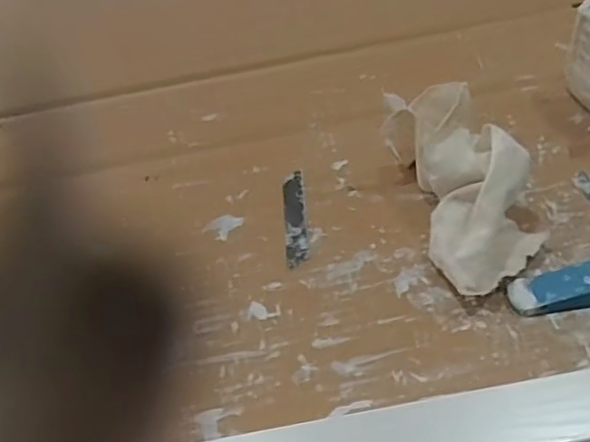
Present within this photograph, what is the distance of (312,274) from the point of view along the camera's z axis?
0.42 meters

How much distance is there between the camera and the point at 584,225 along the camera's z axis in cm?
43.0

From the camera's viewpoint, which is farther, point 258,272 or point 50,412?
point 258,272

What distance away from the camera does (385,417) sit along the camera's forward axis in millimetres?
352

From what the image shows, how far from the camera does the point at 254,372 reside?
37.9 cm

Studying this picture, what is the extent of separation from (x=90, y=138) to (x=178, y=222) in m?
0.14

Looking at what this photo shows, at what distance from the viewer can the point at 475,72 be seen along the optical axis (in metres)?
0.56

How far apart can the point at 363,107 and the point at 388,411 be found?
29.0 cm

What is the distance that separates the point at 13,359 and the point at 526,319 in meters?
0.35

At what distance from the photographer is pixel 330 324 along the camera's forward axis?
396mm

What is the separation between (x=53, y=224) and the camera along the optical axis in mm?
485

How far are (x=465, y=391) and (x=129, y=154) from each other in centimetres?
34.7

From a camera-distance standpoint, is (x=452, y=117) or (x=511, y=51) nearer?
(x=452, y=117)

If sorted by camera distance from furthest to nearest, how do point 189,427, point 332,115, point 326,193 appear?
point 332,115 > point 326,193 > point 189,427

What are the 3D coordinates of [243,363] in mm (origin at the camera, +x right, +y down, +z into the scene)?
(-34, 93, 384)

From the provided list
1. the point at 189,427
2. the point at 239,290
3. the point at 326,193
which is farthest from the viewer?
the point at 326,193

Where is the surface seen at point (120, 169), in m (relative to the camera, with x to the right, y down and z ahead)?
(-0.154, -0.045, 0.518)

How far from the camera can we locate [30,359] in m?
0.40

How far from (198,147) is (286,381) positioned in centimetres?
24.4

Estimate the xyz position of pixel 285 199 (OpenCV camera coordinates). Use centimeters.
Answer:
(-0.8, -1.7, 47.4)

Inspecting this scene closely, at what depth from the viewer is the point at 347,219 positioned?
456 millimetres

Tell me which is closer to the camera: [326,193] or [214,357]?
[214,357]

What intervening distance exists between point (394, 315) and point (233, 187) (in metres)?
0.18
